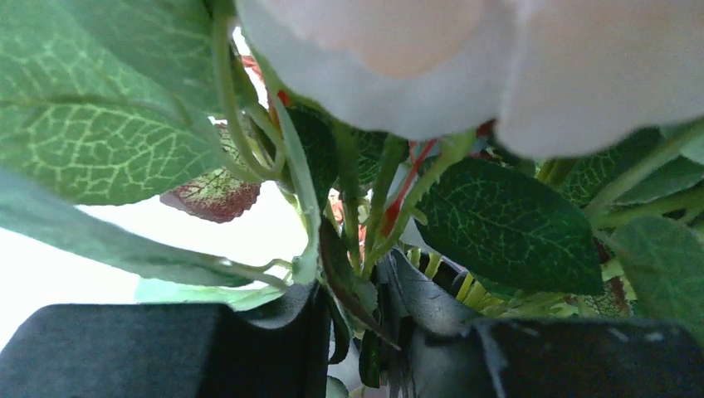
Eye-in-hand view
The distance between the lens and point (369, 40) is forty-five millimetres.
The range from the camera to point (90, 336) is thirty-two millimetres.
The estimated depth of point (96, 275) from the camera is three hundred sixty-seven millimetres.
